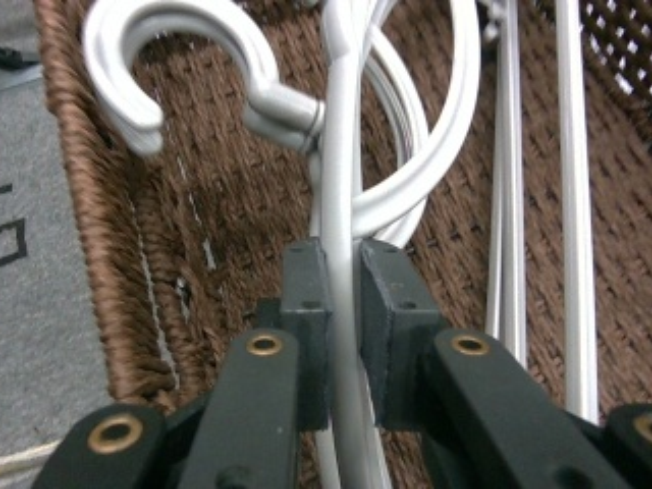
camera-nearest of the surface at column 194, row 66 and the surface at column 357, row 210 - the surface at column 357, row 210
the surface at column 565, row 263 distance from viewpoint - 21.8 cm
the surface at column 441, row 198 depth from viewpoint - 23.1 cm
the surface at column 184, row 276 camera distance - 15.9 cm
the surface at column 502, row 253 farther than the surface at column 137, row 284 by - 10.5 cm
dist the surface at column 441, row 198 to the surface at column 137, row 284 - 16.3 cm
